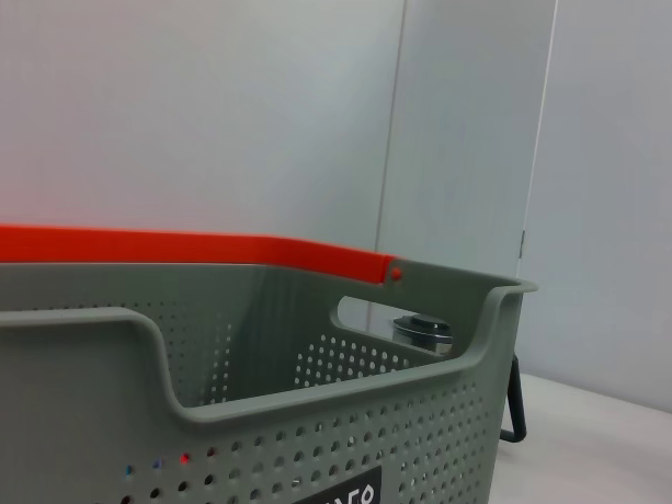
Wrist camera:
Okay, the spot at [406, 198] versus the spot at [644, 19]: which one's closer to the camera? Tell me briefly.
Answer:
The spot at [406, 198], by the look of it.
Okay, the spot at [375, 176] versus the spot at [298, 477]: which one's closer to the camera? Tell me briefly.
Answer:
The spot at [298, 477], by the look of it.
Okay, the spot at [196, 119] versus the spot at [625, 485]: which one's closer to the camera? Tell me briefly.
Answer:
The spot at [196, 119], by the look of it.
